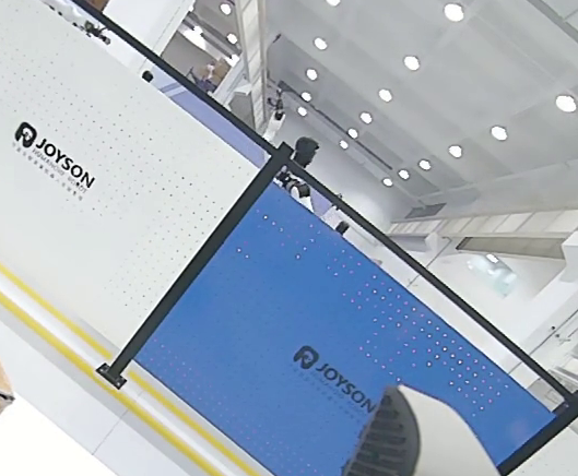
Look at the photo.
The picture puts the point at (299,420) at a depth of 223cm.
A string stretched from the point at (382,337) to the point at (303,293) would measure 36cm.
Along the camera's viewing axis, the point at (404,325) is 223cm out.
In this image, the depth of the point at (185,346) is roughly 222cm.
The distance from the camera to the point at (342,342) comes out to 223cm.
